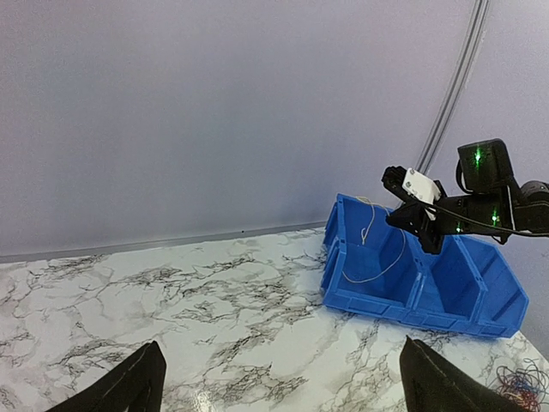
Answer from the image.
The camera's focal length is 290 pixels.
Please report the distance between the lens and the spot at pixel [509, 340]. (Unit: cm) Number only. 48.1
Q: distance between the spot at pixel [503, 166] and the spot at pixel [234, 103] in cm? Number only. 41.6
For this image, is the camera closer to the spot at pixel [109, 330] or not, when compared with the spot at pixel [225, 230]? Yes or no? yes
